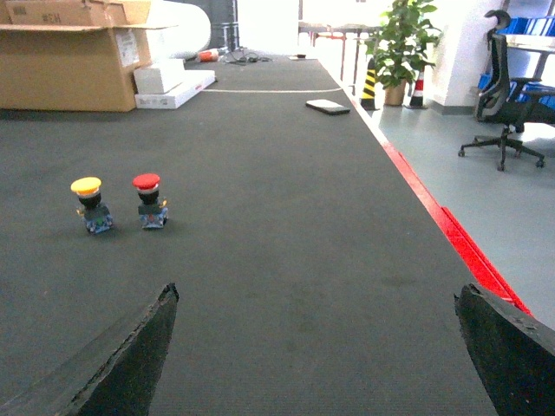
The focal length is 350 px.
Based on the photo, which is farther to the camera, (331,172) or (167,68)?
(167,68)

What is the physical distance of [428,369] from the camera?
1.073 feet

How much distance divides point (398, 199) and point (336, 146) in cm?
29.0

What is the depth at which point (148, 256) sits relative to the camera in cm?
47.0

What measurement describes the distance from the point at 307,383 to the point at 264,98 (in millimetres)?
1171

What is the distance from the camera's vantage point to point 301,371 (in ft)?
1.066

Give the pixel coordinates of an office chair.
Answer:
(507, 95)

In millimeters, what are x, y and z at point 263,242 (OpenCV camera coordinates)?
(-31, 38, 503)

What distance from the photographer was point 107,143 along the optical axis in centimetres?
87.4

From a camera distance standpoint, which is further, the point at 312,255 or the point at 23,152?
the point at 23,152

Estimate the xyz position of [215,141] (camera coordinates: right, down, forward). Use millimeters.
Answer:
(-177, -190, 896)

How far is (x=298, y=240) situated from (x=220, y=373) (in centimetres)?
23.1

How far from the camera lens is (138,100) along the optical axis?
116.1cm

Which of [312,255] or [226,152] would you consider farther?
[226,152]

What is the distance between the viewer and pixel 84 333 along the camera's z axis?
0.359 meters

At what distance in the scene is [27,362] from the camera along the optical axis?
1.081ft

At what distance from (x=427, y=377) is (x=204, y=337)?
0.217 metres

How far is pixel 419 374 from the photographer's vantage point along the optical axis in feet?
1.058
